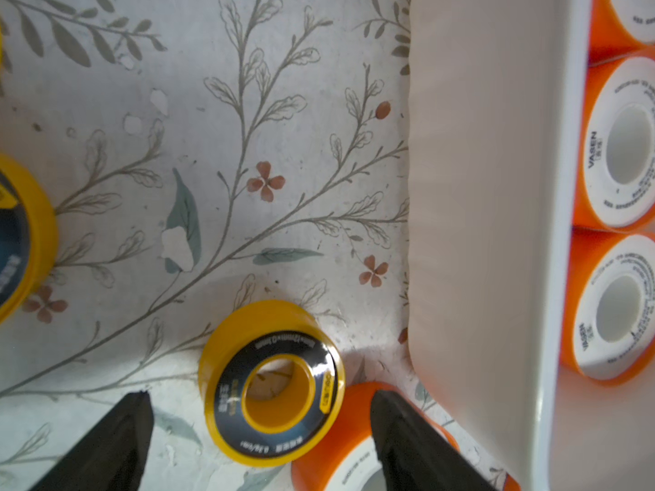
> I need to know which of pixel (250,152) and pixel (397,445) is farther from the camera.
Pixel (250,152).
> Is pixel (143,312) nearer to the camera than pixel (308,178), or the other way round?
Pixel (143,312).
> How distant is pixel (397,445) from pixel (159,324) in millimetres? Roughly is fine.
~85 millimetres.
